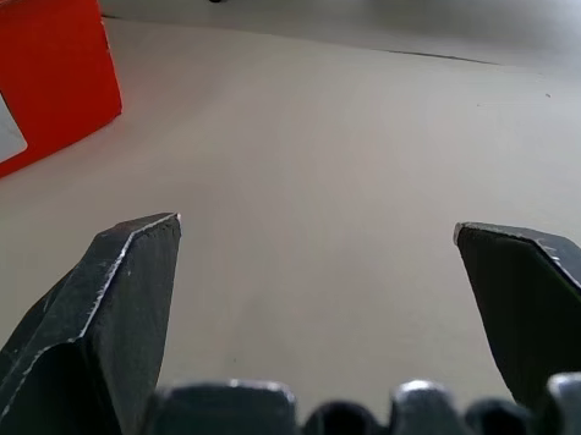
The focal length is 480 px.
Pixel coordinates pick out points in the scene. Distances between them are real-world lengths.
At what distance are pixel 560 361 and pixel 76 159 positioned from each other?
0.212 metres

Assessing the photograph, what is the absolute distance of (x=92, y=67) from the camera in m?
0.216

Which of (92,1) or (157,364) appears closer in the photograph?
(157,364)

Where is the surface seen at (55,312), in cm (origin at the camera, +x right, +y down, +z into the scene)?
(-3.1, 1.2, 6.2)

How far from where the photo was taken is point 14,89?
19.7 cm

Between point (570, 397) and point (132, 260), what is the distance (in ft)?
0.198

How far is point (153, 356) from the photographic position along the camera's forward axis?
0.261ft

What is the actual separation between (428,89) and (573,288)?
0.643 feet

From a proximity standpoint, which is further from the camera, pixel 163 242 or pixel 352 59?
pixel 352 59

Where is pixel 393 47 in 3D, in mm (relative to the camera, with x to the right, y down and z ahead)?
(60, -100, 282)

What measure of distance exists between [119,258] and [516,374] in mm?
68

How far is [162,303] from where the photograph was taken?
0.088 m

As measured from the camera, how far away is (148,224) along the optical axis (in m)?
0.087

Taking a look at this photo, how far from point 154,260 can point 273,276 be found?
0.074m

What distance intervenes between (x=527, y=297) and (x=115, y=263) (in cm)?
6.5

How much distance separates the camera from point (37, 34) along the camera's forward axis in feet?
0.633

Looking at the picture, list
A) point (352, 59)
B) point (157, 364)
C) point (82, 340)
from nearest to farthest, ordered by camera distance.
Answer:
1. point (82, 340)
2. point (157, 364)
3. point (352, 59)

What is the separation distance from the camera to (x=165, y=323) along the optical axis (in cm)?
9.0

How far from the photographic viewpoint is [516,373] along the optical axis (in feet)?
0.271

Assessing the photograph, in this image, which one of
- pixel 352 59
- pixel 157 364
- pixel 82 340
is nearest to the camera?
pixel 82 340

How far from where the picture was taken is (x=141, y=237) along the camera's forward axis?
0.260 ft

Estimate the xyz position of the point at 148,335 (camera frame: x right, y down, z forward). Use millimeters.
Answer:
(-23, 19, 78)

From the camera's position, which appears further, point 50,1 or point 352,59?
point 352,59
